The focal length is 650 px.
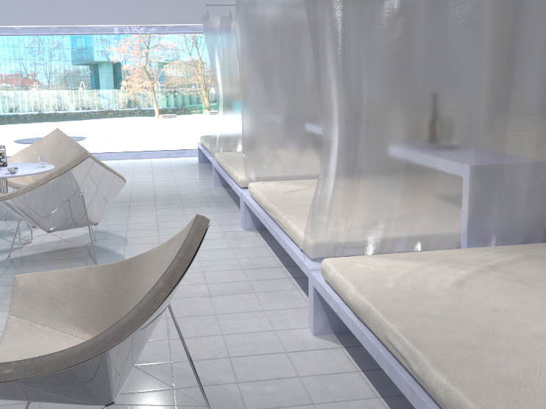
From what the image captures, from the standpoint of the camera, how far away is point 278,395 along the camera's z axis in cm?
246

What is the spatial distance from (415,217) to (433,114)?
49 cm

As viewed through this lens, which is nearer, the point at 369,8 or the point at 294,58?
the point at 369,8

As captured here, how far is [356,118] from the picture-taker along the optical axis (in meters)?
2.95

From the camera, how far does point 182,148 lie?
38.5ft

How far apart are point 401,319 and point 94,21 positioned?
844 cm

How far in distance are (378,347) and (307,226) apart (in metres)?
0.97

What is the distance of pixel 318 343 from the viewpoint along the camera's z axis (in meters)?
2.94

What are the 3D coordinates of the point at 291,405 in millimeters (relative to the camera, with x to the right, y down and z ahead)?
(67, 739, 2383)

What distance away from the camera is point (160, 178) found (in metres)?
8.02

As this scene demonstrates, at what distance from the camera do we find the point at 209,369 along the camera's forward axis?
8.81ft

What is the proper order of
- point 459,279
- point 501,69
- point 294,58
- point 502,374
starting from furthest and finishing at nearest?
point 294,58 > point 501,69 > point 459,279 > point 502,374

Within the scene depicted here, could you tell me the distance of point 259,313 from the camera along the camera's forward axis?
3.33m

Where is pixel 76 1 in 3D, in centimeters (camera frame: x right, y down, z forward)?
(-283, -294, 930)

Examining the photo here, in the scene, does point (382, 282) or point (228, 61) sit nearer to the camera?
point (382, 282)

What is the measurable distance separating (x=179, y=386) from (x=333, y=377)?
61cm

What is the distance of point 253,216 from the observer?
16.9 ft

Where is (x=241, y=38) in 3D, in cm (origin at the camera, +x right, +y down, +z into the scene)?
(-24, -126, 491)

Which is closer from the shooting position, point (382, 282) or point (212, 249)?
point (382, 282)

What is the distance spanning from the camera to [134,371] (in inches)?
105

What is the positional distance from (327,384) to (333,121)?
3.77 feet

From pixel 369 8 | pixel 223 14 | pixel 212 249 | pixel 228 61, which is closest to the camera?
pixel 369 8

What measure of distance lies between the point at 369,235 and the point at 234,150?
4.42 m
